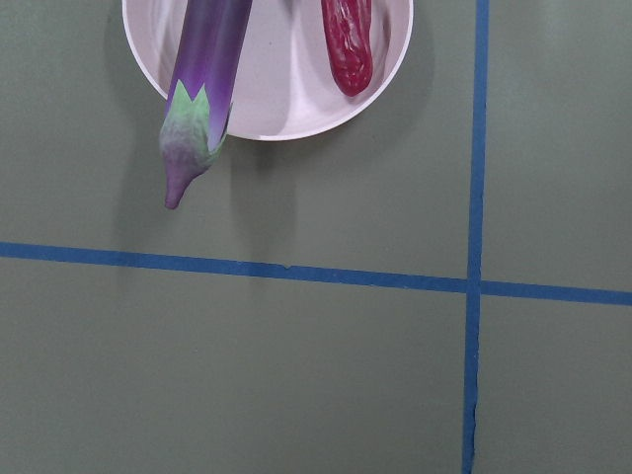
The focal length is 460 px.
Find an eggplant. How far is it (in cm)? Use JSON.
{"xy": [212, 58], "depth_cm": 27.4}
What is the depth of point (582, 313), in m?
0.331
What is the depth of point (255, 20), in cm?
33.3
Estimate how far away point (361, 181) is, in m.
0.332
